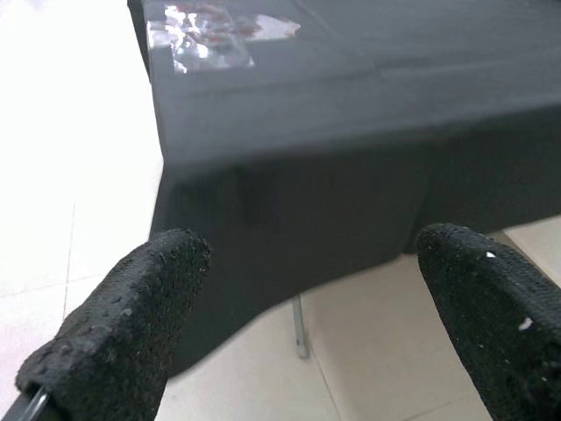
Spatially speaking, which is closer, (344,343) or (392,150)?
(392,150)

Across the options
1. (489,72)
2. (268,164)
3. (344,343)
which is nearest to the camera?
(268,164)

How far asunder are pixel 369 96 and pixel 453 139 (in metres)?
0.066

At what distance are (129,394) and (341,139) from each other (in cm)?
19.3

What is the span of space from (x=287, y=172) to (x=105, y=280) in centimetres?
16.0

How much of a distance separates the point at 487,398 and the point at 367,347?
828 mm

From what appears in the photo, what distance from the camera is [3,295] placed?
81.5 cm

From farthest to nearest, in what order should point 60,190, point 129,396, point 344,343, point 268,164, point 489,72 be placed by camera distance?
point 60,190 > point 344,343 > point 489,72 > point 268,164 > point 129,396

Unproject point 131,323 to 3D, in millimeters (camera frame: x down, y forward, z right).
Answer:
(20, 61, -26)

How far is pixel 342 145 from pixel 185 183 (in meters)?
0.099

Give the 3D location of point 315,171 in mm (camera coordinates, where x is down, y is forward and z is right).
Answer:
(-24, 225, 20)

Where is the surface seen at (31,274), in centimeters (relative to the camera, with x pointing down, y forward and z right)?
(15.9, 85.6, -61.1)

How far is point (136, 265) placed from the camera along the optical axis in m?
0.072

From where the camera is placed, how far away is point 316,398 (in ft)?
2.459

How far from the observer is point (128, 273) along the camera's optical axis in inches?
2.74

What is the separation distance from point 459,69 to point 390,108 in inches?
3.78

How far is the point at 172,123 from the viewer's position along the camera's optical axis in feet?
0.751

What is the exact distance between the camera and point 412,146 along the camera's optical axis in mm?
234

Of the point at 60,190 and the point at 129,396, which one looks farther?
the point at 60,190

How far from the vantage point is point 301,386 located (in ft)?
2.497

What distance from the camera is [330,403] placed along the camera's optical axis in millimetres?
747

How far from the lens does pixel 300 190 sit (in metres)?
0.229
